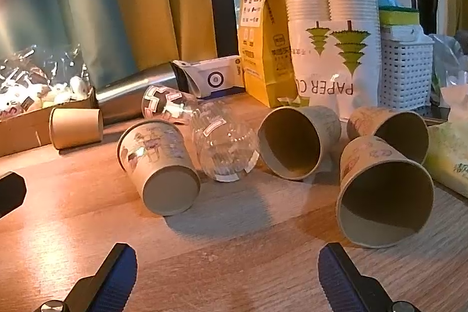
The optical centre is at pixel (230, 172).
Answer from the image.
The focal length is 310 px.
[request] Taking the camera as the origin, where is the paper cup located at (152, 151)? Express it as x, y, z in cm along x right, y up, z backward.
[reply] (-6.6, 1.2, -26.9)
